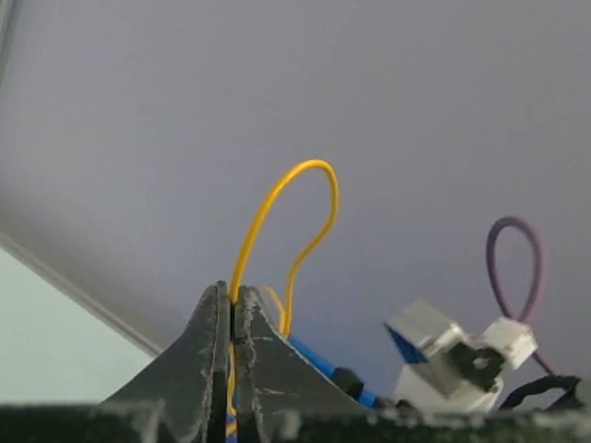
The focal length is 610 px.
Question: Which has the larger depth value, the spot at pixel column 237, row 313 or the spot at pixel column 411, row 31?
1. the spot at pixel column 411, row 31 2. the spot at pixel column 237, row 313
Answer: 1.

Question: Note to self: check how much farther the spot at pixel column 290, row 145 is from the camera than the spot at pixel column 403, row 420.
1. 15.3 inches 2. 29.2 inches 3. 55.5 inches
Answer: 2.

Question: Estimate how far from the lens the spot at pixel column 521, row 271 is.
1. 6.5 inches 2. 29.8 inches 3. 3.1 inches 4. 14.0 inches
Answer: 2.

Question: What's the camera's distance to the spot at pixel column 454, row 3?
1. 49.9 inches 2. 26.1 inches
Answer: 2.

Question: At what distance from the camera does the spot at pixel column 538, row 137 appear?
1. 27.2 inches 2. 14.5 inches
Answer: 1.

